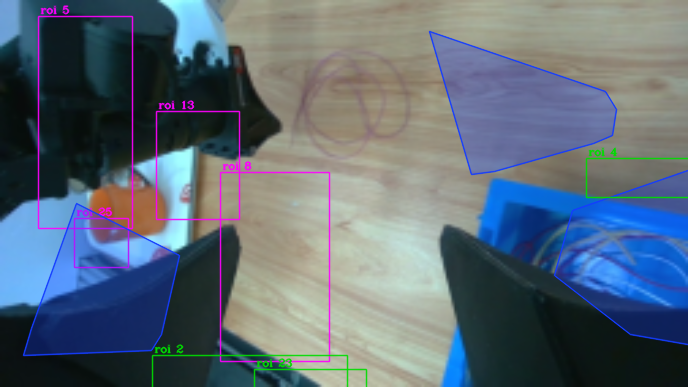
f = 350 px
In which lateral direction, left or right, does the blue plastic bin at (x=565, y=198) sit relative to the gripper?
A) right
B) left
A)
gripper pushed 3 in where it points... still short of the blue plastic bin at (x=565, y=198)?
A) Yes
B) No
B)
